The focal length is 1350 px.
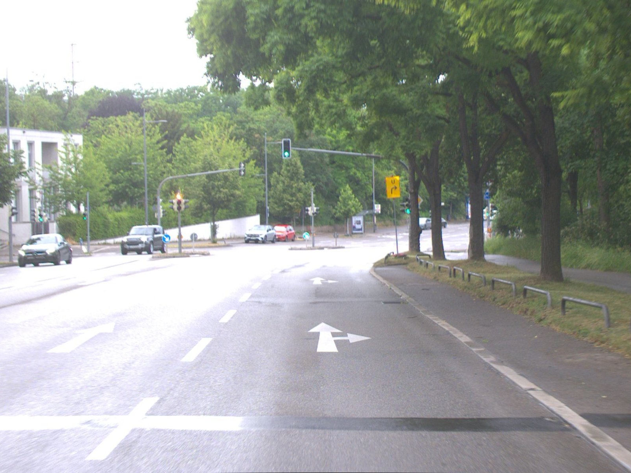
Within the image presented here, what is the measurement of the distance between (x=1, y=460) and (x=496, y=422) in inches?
159

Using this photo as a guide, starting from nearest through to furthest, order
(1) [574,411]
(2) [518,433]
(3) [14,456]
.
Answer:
(3) [14,456]
(2) [518,433]
(1) [574,411]

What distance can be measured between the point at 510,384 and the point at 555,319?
713 centimetres

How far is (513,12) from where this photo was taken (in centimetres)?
1300

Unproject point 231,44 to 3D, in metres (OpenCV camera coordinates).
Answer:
(-1.42, -3.21, 22.78)

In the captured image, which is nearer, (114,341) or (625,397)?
(625,397)

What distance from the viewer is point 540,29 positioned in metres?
12.3

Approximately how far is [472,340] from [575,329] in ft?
5.05

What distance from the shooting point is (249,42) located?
22850 millimetres

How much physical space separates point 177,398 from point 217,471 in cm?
374

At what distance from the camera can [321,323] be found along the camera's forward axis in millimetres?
22480

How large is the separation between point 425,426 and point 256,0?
503 inches

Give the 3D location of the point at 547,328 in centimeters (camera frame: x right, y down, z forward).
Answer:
(344, 136, 2004)

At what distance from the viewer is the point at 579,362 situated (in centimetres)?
1533

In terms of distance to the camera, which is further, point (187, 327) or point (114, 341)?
point (187, 327)

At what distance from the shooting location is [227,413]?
1131 cm

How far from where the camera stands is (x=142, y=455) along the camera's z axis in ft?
30.3

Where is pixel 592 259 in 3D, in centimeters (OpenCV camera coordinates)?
(904, 76, 4410)

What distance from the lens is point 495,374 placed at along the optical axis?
14.7 metres

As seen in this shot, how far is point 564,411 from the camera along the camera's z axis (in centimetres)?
1141

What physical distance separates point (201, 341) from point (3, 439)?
338 inches

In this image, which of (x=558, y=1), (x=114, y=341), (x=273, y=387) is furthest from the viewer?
(x=114, y=341)
